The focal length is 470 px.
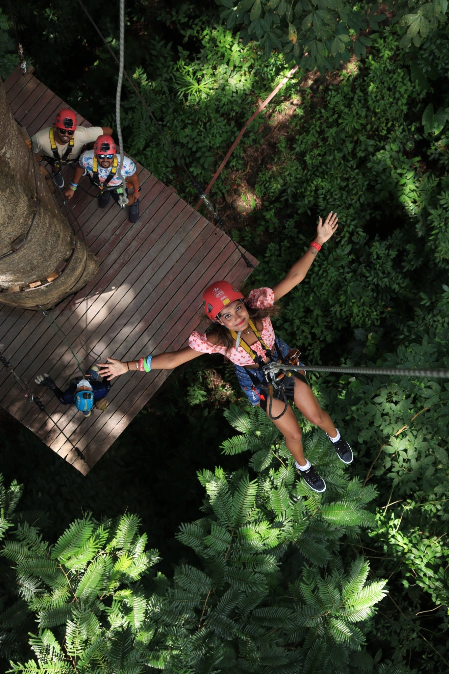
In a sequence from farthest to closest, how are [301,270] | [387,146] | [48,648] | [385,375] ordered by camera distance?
[387,146] → [385,375] → [301,270] → [48,648]

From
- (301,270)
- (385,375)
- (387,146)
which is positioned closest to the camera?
(301,270)

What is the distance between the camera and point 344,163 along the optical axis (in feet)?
21.6

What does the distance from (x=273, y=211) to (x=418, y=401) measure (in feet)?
11.3

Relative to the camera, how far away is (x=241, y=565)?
3.78 m

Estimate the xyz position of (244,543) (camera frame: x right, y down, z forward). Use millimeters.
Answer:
(168, 1701, 3857)

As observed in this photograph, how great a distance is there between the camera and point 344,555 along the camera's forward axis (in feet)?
17.4

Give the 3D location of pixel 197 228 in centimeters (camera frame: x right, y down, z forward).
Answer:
(-32, -128, 554)

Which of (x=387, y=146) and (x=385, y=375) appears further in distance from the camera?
(x=387, y=146)

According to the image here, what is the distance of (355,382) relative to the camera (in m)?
5.24

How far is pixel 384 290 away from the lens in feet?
21.2

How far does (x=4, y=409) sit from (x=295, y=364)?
412 cm

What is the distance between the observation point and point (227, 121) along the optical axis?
699cm

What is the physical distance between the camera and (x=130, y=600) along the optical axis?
11.3 ft

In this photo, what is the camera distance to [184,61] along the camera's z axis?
22.6ft

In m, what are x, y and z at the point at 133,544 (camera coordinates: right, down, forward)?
(-0.74, 1.69, 3.82)

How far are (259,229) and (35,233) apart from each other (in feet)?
12.9

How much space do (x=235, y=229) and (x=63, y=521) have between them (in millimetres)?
4529

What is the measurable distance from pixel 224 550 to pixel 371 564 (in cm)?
226

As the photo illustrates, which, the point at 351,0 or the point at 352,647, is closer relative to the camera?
the point at 352,647

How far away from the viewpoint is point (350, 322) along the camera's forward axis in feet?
21.8

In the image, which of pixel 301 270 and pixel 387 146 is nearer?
pixel 301 270

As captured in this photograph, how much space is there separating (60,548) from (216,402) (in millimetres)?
3797
